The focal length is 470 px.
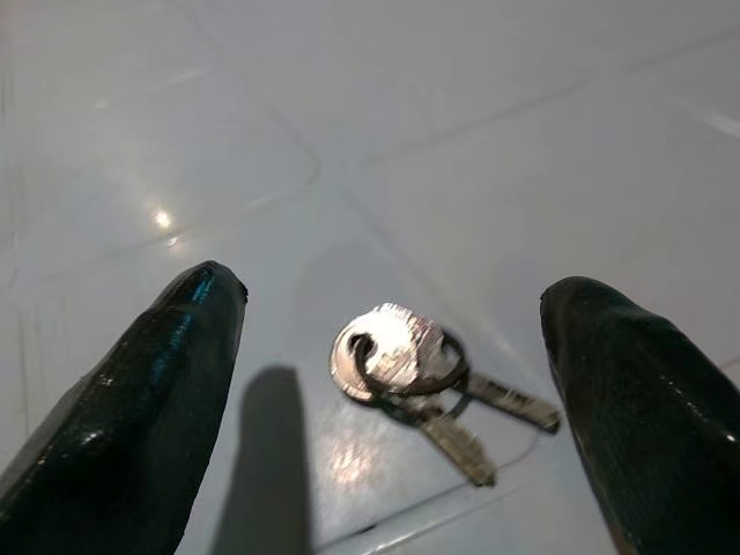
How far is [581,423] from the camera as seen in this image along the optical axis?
0.281 ft

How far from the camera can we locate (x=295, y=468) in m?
0.10

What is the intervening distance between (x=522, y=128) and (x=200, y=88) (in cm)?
15.2

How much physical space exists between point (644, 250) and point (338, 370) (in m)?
0.09

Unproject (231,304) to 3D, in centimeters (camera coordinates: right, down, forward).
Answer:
(-2.5, 0.6, 8.8)

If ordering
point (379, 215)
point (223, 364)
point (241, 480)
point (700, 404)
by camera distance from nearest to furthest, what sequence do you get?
point (700, 404), point (223, 364), point (241, 480), point (379, 215)

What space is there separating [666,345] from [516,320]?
0.166ft

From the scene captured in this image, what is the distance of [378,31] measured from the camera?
0.24 meters

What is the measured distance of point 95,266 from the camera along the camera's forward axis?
157mm

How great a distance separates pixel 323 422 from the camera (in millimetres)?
110

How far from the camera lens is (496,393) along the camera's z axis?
0.354 ft

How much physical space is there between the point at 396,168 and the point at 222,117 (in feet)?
0.29

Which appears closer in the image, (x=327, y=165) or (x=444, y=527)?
(x=444, y=527)

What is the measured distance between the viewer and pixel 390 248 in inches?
5.59

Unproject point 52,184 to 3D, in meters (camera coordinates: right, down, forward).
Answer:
(-0.127, -0.035, 0.192)

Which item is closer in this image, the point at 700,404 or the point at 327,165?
the point at 700,404

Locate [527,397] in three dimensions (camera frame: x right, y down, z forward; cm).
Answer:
(3.7, 2.9, 10.6)

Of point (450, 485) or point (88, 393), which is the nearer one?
point (88, 393)

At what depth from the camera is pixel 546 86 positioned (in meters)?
0.18

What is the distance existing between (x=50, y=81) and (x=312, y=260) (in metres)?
0.22

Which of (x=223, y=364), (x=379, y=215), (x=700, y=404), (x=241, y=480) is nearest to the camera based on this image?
(x=700, y=404)

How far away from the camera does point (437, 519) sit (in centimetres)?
9.4

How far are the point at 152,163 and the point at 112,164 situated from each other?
0.060 ft
